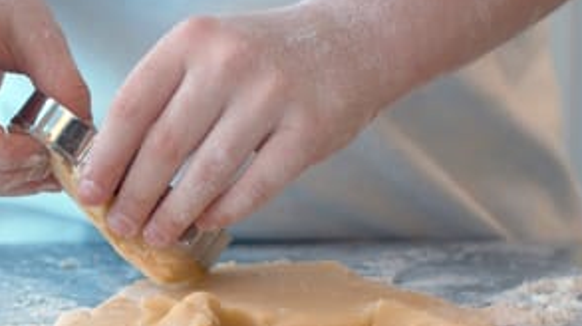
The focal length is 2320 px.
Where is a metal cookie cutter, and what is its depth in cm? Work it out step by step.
Pixel: (76, 152)
Opposite edges: (24, 104), (219, 255)
Apparent size = sqrt((219 - 24)^2 + (255 - 104)^2) = 247 px
Physical size ≈ 11.7 cm
Depth = focal length * physical size / apparent size = 2320 * 11.7 / 247 = 109.9 cm
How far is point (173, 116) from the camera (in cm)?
107.6
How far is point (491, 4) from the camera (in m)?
1.153
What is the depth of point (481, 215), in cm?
135.0
